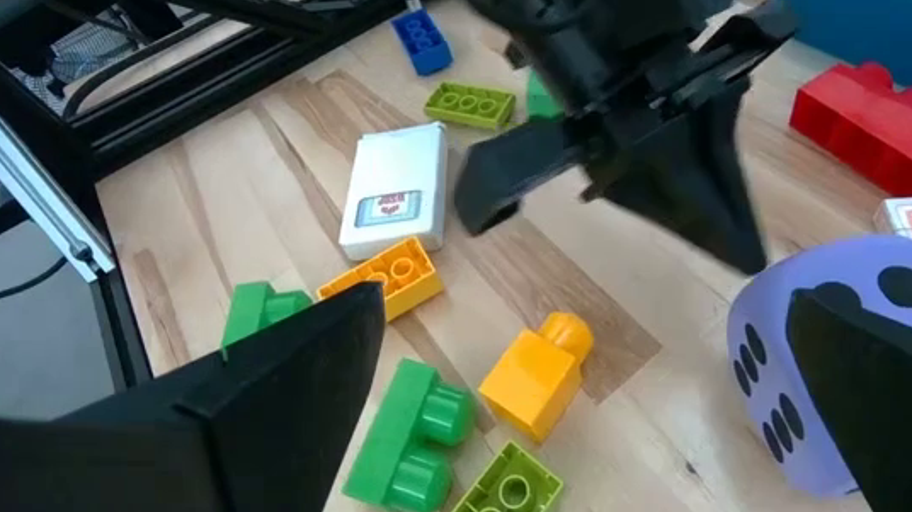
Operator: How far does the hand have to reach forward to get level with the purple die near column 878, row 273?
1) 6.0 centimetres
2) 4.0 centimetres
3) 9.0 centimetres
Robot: 3
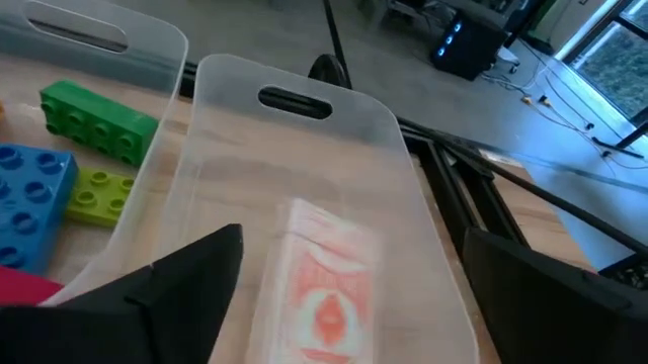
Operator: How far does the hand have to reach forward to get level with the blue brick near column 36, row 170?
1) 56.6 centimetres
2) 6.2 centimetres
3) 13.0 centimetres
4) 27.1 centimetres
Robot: 2
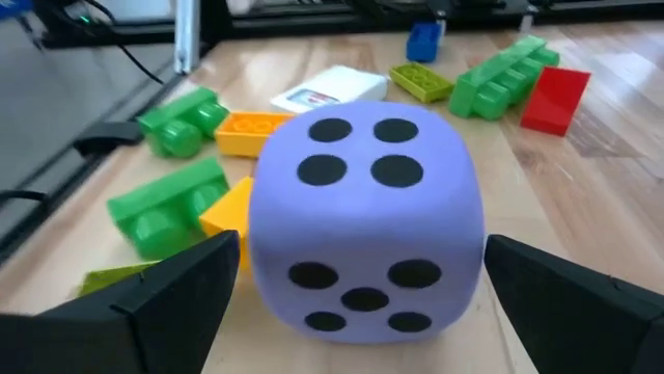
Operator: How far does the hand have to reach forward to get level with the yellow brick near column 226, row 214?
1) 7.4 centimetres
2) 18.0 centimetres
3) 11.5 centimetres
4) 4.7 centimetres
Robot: 4
